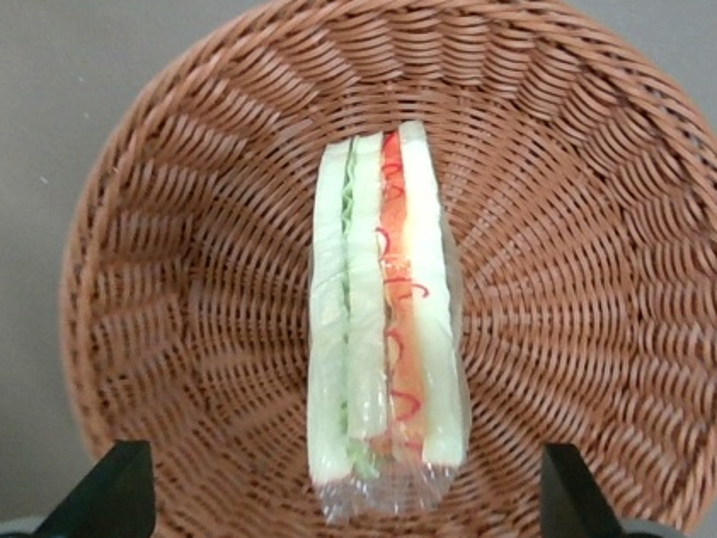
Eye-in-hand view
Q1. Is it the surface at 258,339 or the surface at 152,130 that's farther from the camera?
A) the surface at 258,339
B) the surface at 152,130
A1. A

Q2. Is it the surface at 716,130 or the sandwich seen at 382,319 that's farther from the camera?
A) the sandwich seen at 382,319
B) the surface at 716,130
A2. B

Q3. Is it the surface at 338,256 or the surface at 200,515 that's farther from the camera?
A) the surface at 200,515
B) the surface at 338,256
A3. A

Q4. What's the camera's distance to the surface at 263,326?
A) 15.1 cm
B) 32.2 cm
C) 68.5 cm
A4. B

